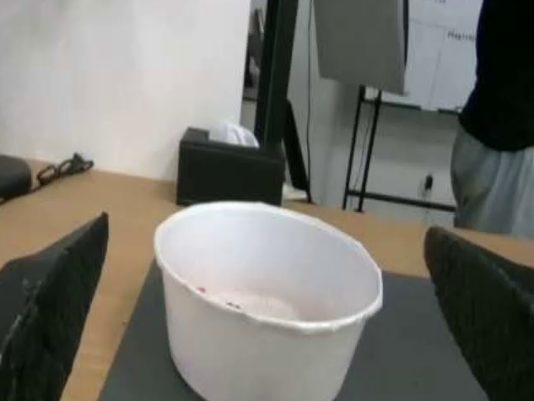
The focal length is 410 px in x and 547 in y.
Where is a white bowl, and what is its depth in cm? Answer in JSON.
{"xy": [272, 292], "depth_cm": 51.1}
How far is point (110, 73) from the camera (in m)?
0.813
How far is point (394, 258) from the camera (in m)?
0.683
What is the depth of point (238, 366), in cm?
33.3
